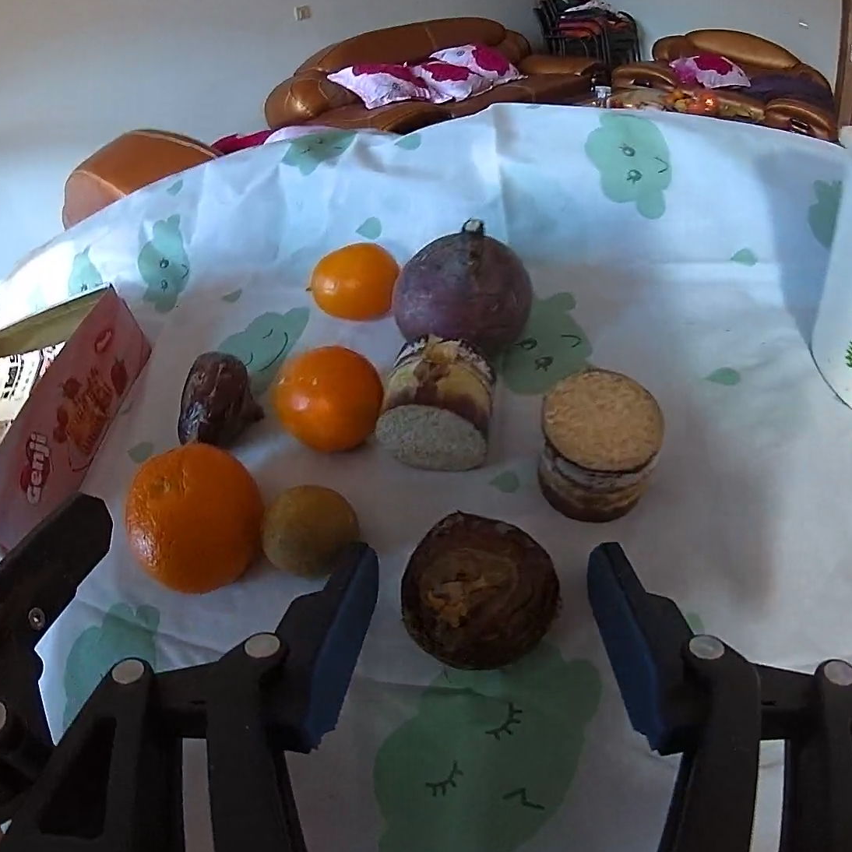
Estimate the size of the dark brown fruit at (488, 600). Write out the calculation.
Actual span ≈ 3.7 cm
Edges: (414, 551), (543, 637)
Span in pixels = √((543 − 414)² + (637 − 551)²) = 155 px
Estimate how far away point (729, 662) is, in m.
0.067
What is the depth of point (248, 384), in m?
0.165
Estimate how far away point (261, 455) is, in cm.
16.2
